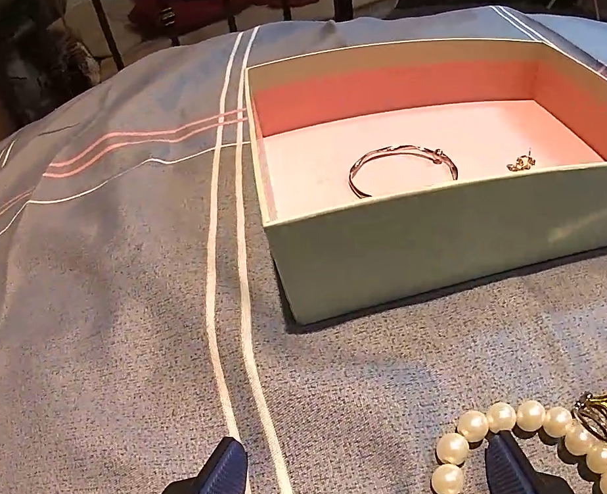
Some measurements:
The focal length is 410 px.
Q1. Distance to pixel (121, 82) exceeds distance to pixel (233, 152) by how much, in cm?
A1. 13.0

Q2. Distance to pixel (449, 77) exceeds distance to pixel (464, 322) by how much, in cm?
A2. 10.6

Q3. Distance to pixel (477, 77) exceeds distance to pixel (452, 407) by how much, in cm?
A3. 12.7

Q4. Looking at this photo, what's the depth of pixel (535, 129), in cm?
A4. 22.1

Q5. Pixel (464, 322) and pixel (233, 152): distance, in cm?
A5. 16.9

